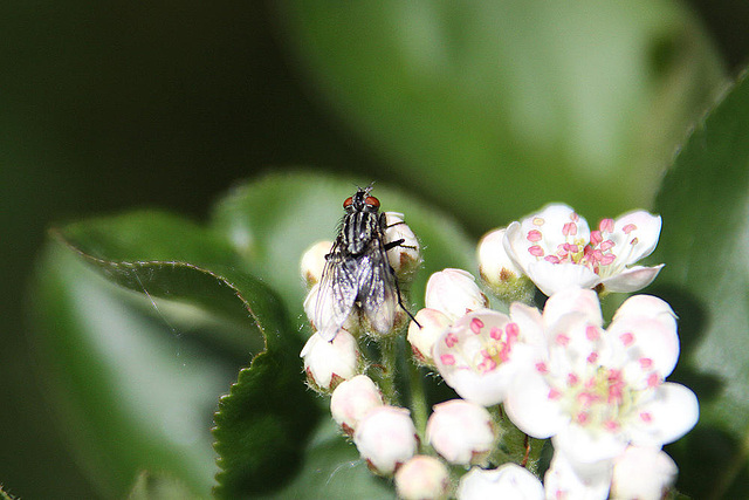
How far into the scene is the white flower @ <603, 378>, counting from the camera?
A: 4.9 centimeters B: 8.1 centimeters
B
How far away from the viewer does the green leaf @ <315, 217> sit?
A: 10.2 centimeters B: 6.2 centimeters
A
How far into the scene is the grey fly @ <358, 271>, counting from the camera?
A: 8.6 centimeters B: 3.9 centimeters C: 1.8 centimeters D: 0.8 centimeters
A
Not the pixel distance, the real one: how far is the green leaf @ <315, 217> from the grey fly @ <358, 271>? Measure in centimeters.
1.6 centimeters
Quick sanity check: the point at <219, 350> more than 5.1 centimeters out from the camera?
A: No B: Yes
B
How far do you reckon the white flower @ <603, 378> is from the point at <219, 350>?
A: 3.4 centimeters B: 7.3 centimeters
A
